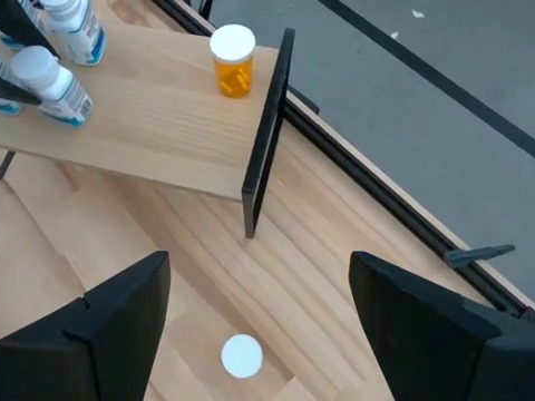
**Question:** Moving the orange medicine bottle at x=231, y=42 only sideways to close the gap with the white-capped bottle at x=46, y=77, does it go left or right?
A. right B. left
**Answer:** B. left

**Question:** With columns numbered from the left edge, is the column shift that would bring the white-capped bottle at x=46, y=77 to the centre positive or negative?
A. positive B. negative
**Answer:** A. positive

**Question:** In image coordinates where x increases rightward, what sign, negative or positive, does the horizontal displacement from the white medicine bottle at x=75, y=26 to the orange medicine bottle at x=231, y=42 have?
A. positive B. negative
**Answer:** A. positive

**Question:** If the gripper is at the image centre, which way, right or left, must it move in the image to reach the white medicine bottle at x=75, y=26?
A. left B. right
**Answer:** A. left

